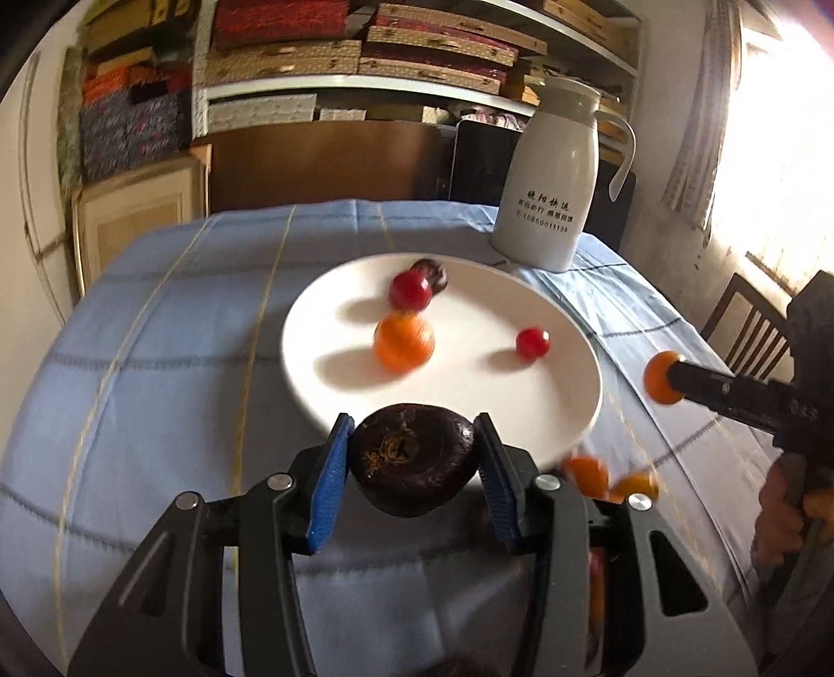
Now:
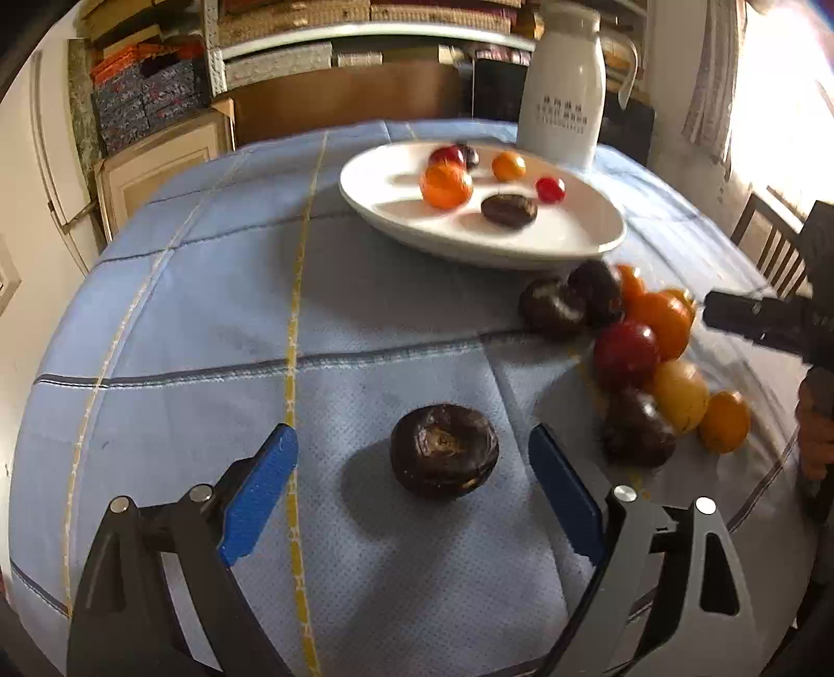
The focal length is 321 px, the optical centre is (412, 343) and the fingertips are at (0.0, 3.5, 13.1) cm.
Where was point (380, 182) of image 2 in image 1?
[331, 318]
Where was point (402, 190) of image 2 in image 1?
[355, 331]
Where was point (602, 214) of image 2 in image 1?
[580, 368]
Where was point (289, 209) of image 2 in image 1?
[235, 338]
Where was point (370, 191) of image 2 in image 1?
[315, 341]
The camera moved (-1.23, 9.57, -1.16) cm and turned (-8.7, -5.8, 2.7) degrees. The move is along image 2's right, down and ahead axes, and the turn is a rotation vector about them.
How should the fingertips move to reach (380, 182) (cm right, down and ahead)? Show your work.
In image 1: (331, 318)
Lens distortion: too large to triangulate
Depth ≈ 28.8 cm
Right of the camera ≈ -3.1 cm
Down from the camera ≈ -15.9 cm
From the fingertips = (right, down, depth) - fingertips = (-3.1, -15.9, 28.8) - (0.0, 3.5, 13.1) = (-3.1, -19.4, 15.7) cm
Between the fingers? no
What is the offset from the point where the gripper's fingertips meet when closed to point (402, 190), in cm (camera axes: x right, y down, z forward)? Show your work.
In image 1: (355, 331)
Lens distortion: too large to triangulate
Depth ≈ 28.7 cm
Right of the camera ≈ -1.0 cm
Down from the camera ≈ -14.8 cm
From the fingertips = (right, down, depth) - fingertips = (-1.0, -14.8, 28.7) - (0.0, 3.5, 13.1) = (-1.0, -18.3, 15.6) cm
Between the fingers? no
